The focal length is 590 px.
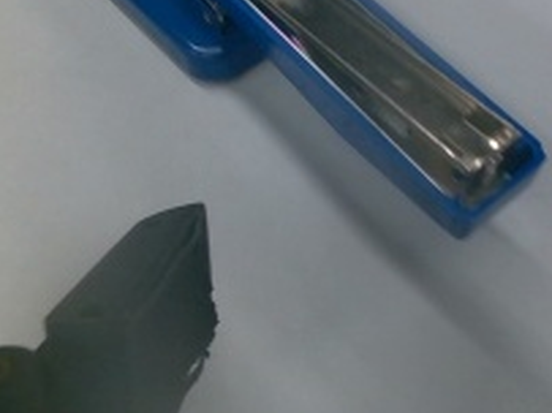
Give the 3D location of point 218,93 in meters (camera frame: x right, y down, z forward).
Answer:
(-0.015, -0.032, 0.169)

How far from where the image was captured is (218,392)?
135mm

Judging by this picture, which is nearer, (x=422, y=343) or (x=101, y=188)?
(x=422, y=343)

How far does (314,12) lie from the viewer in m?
0.13

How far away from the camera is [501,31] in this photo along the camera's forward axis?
0.17 meters

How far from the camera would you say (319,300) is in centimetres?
14.1

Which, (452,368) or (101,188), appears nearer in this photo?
(452,368)

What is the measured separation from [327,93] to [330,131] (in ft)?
0.11

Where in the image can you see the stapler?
(322, 28)

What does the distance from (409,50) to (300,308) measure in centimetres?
6.4

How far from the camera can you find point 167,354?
77 mm

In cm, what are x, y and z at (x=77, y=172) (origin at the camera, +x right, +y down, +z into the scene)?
(-5.2, -0.9, 16.5)

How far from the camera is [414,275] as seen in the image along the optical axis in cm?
14.0

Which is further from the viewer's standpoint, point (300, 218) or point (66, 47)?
point (66, 47)

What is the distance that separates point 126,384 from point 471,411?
86 mm

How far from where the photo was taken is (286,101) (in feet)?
0.54

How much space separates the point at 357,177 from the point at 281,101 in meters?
0.03

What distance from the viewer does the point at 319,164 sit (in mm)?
156
